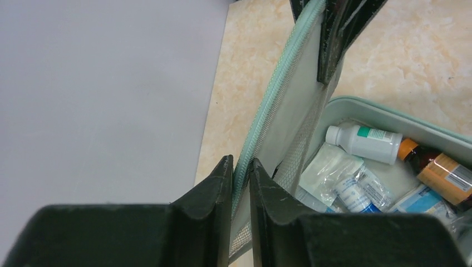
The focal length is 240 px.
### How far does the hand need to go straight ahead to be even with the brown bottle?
~6.7 centimeters

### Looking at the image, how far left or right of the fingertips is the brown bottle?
right 24.3 centimeters

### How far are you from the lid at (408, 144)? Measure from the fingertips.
~28.3 centimeters

